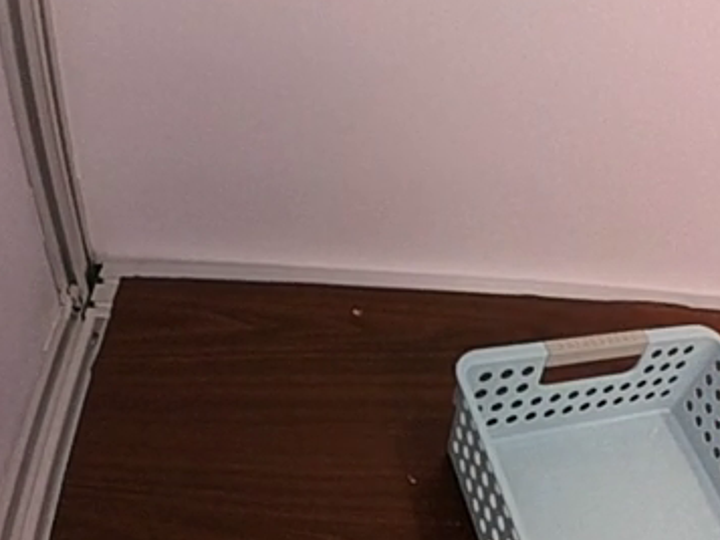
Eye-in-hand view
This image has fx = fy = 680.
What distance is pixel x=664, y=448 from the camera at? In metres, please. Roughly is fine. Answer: 0.46 m
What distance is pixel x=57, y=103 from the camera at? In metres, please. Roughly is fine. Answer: 0.48 m
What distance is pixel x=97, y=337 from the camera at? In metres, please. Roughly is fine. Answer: 0.51 m
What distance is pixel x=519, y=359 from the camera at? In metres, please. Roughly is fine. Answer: 0.41 m
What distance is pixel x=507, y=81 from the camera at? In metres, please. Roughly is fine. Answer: 0.49 m
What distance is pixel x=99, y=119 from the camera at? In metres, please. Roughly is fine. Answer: 0.50 m
